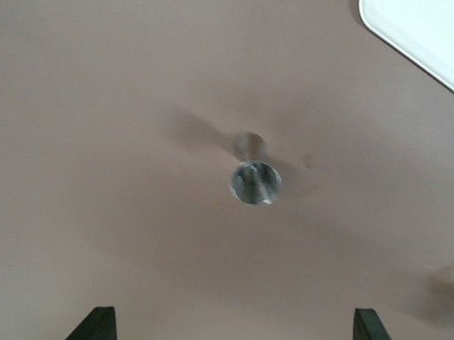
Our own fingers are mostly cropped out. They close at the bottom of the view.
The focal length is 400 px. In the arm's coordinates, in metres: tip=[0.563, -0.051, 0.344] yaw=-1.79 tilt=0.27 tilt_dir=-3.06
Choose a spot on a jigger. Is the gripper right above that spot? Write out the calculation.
Jigger: at (254, 180)
Where the gripper would land: (227, 136)
Offset right in the picture ≈ 0.024 m
Offset up in the picture ≈ -0.021 m
Picture right, in the arm's axes = (cos(yaw), sin(yaw)) = (cos(-1.79), sin(-1.79)) = (-0.217, -0.976)
Picture up, in the arm's axes = (-sin(yaw), cos(yaw)) = (0.976, -0.217)
Move = offset right * picture right + offset up * picture up = 0.024 * (-0.217, -0.976) + (-0.021) * (0.976, -0.217) = (-0.026, -0.019) m
Target = tip + move = (0.563, -0.051) + (-0.026, -0.019) = (0.537, -0.070) m
Distance to move = sqrt((-0.026)^2 + (-0.019)^2) = 0.032 m
Lined up (within 0.02 m)? 0.032 >= 0.02, so no
